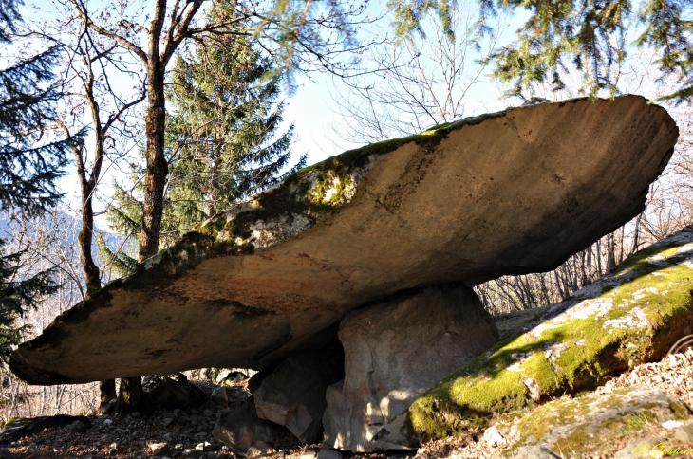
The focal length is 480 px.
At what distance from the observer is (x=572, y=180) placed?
472 cm

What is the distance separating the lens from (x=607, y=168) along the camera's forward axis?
4816 mm

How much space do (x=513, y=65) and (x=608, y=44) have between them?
2.57ft

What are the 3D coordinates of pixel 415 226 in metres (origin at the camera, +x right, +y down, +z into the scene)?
(0.63, -0.03, 4.41)

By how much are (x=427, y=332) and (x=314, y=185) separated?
2231 millimetres

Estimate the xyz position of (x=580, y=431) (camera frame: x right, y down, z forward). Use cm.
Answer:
(143, 123, 295)

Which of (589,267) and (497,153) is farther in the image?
(589,267)

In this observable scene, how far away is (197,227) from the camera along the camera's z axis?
4.24 meters

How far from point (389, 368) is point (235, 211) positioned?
7.56 ft

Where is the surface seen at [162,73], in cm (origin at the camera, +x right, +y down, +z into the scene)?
(-278, -236, 732)

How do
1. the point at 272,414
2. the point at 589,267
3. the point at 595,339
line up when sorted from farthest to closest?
the point at 589,267 → the point at 272,414 → the point at 595,339

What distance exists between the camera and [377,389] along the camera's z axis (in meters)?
5.00

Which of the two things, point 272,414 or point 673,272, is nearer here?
point 673,272

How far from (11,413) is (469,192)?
50.2ft

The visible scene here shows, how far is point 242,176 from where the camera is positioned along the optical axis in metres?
13.7

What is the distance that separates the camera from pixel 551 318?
14.8ft

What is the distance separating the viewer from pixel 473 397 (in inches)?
159

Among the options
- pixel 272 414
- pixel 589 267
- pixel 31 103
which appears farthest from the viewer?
pixel 589 267

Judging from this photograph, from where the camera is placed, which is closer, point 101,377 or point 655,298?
point 655,298

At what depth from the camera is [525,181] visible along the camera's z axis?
450 centimetres

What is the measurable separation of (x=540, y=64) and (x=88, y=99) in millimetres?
6966

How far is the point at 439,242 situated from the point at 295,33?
112 inches

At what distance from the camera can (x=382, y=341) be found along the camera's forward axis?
5227 mm
